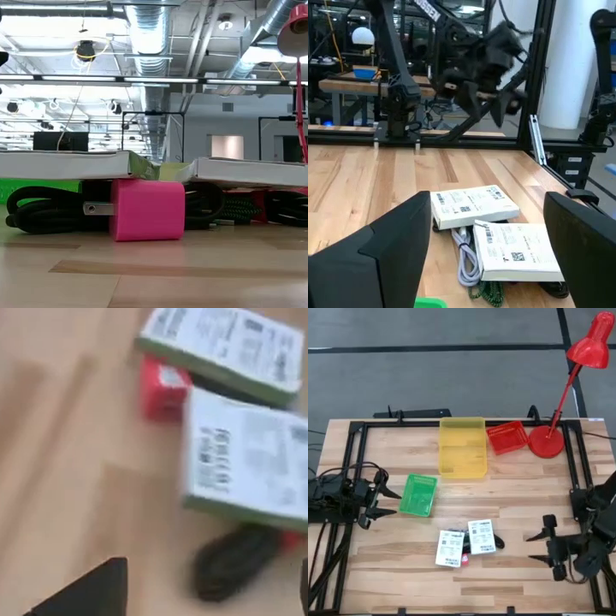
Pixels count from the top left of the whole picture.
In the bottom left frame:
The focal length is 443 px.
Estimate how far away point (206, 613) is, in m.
0.245
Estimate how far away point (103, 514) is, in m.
0.264
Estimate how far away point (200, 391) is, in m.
0.275
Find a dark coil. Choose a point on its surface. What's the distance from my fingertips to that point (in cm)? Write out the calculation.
Where the fingertips would meet: pixel (218, 573), depth ≈ 10.9 cm
Dark coil: pixel (235, 558), depth ≈ 24.2 cm
Ahead = object depth - fingertip depth = 24.2 - 10.9 = 13.3 cm
Right of the fingertips ≈ 2.2 cm
Down from the fingertips ≈ 1.5 cm
Straight-line distance = √(ahead² + right² + down²) = √(13.3² + 2.2² + 1.5²) = 13.6 cm
